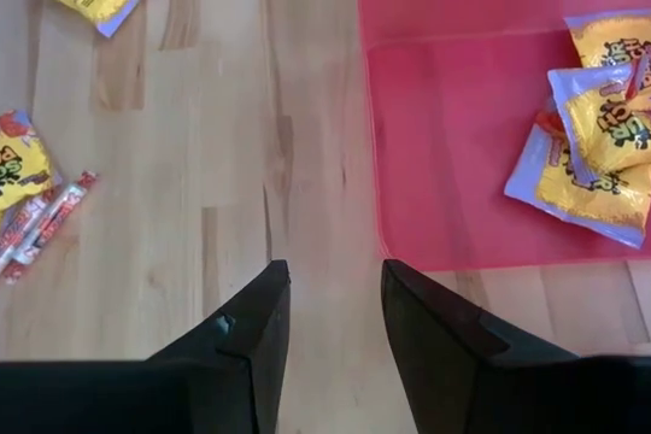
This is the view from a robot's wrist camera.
Q1. Suppose a robot must pull the pink basket seen at <461, 54>, not push it, so it ends up further off-centre in the image. Which side of the pink basket seen at <461, 54> should the gripper hold, left or right?
A1. right

Q2. Would a gripper nudging the packet seen at <619, 139> straight to the image's closest side edge push it right or left?
A2. right

Q3. If you kept only the pixel columns with index below width / 2, would the packet seen at <619, 139> still be visible?
A3. no

Q4. Moving sideways at a steady speed, the pink basket seen at <461, 54> would exit the picture quickest by heading which way, right or left?
A4. right

